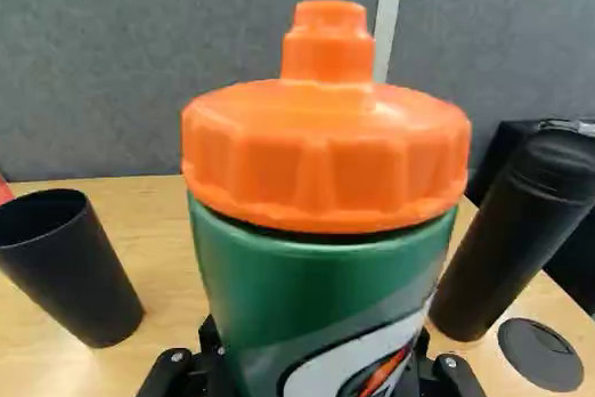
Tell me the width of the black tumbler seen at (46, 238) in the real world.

The real width of the black tumbler seen at (46, 238) is roughly 8.6 cm.

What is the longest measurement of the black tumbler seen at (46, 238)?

The actual length of the black tumbler seen at (46, 238) is close to 17.4 cm.

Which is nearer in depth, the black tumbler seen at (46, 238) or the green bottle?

Of the green bottle and the black tumbler seen at (46, 238), the one nearer the lens is the green bottle.

